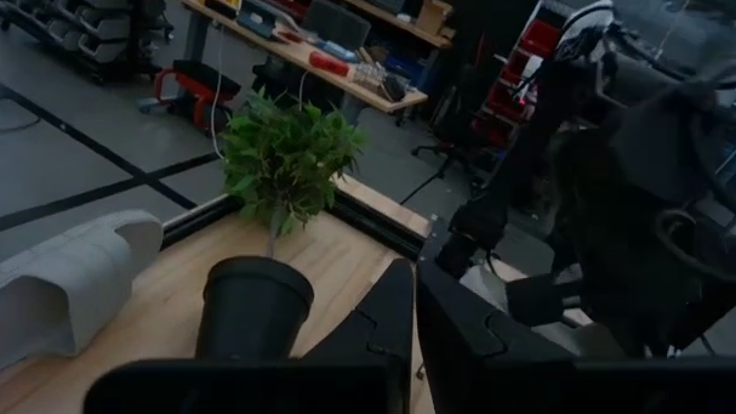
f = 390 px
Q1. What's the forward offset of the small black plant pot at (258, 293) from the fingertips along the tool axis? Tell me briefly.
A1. About 24.1 centimeters.

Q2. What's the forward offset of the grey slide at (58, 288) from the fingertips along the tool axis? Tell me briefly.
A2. About 20.4 centimeters.

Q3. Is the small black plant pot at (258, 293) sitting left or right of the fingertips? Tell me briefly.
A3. From what I can see, left.

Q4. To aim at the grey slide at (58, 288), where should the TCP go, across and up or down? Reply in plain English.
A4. Needs 29.6 centimeters to the left and 12.5 centimeters down to point at the grey slide at (58, 288).

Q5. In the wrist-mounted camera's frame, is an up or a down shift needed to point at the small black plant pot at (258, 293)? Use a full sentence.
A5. Shift down, then it points at the small black plant pot at (258, 293).

